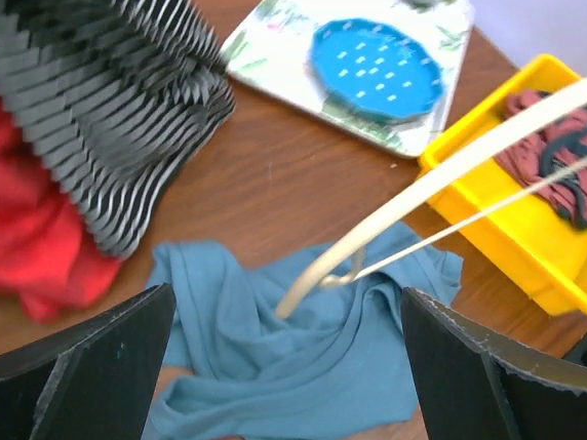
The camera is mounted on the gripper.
Measured from the camera, the surface at [481, 345] is 3.5 in away.
Of the surface at [109, 320] and the surface at [186, 427], nearest the camera position is the surface at [109, 320].
The surface at [86, 367] has a depth from the camera of 3.5 in.
Measured from the camera, the surface at [170, 268] sits behind the surface at [74, 376] by 10.0 in.
The surface at [256, 436] is at a depth of 12.0 in.
A string stretched from the surface at [481, 345] to the surface at [256, 436] would measure 10.4 in.
A string stretched from the surface at [170, 268] to the surface at [186, 427] would measure 4.9 in.
